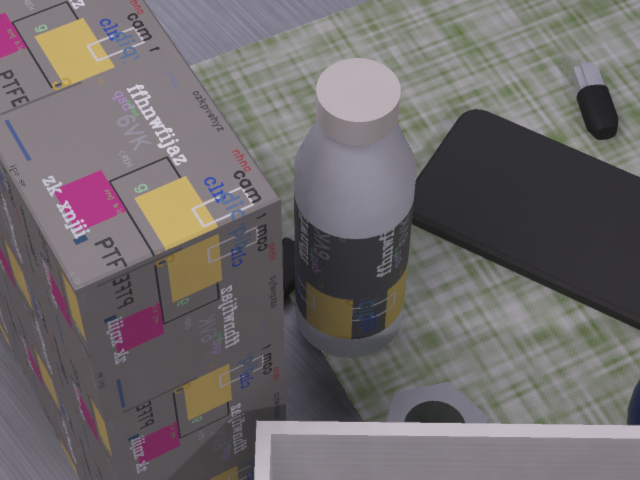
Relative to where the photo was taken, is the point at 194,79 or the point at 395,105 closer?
the point at 194,79

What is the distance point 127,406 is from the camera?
460 millimetres

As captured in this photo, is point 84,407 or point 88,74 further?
point 84,407

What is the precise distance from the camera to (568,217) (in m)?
0.68

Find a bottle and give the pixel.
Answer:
(353, 212)

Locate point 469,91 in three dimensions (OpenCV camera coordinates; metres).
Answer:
(0.072, -0.071, 0.730)

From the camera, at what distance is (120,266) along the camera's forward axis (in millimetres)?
405

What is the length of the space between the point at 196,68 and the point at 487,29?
14.6cm

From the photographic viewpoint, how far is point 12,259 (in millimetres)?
503

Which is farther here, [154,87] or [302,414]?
[302,414]

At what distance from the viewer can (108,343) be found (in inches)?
16.87

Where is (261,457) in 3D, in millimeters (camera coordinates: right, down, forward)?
(-19, 69, 482)

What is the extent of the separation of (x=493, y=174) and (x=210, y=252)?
0.960 ft

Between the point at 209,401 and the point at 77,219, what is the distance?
0.10m

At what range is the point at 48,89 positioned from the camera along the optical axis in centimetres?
44.1

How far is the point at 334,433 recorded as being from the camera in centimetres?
48.7

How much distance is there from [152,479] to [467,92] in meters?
0.30

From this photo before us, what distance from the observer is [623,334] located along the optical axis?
2.135 feet
